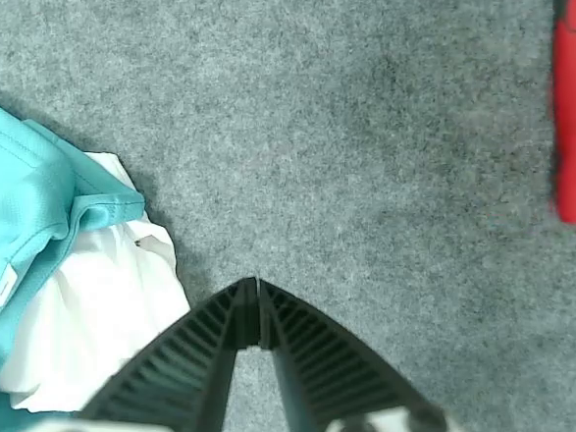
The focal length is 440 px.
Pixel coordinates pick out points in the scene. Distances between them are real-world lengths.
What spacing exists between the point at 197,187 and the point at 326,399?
0.597 feet

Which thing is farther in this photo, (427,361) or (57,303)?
(427,361)

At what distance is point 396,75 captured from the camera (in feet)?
0.777

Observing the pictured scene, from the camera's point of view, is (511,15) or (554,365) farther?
(554,365)

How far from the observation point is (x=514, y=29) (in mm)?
232

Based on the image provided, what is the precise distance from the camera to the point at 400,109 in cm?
23.9

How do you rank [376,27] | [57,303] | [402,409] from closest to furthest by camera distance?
[402,409] → [57,303] → [376,27]

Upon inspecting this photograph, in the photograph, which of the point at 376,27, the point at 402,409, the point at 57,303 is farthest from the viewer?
the point at 376,27

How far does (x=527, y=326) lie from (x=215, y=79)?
0.725 ft

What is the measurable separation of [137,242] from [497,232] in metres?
0.197

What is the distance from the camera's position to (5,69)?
24.5 centimetres

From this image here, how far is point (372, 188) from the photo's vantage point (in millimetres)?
245

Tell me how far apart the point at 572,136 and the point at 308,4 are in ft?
0.501

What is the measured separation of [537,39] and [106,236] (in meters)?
0.246

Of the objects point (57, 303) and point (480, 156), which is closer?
point (57, 303)

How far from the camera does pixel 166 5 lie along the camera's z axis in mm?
238

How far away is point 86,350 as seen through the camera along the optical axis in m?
0.219

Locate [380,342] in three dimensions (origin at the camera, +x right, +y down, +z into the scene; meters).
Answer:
(0.053, 0.072, 0.255)

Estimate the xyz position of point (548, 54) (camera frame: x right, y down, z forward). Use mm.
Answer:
(136, -84, 233)

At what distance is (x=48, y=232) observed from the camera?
19.6 cm

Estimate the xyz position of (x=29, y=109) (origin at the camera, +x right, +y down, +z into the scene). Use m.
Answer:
(-0.144, -0.060, 0.247)

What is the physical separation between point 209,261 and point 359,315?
0.091 m

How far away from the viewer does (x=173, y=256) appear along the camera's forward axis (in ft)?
0.817
